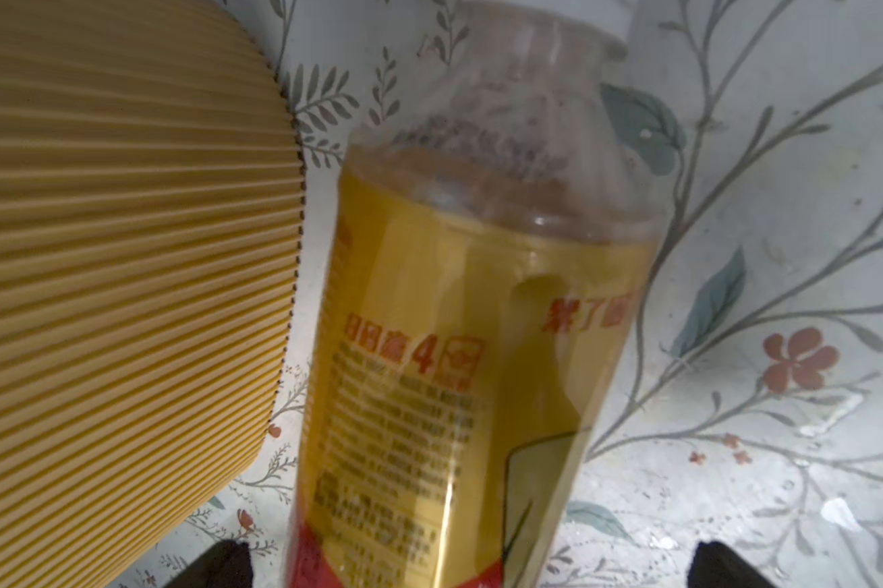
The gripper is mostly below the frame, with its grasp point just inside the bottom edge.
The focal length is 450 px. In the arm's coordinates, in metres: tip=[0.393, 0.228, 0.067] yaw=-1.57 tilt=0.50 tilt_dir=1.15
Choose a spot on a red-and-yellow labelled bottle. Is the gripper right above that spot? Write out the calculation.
Red-and-yellow labelled bottle: at (463, 346)
Going straight down, the gripper lands at: (466, 566)
Error right in the picture ≈ 0.004 m
Error up in the picture ≈ 0.049 m
Picture right, in the arm's axes = (cos(yaw), sin(yaw)) = (cos(-1.57), sin(-1.57)) = (0.001, -1.000)
Picture up, in the arm's axes = (-sin(yaw), cos(yaw)) = (1.000, 0.001)
Move = error right × picture right + error up × picture up = 0.004 × (0.001, -1.000) + 0.049 × (1.000, 0.001) = (0.049, -0.004) m
Goal = tip + move = (0.393, 0.228) + (0.049, -0.004) = (0.442, 0.224) m
Distance to move = √(0.049² + (-0.004)²) = 0.049 m
Lined up (within 0.02 m)? 0.049 ≥ 0.02, so no
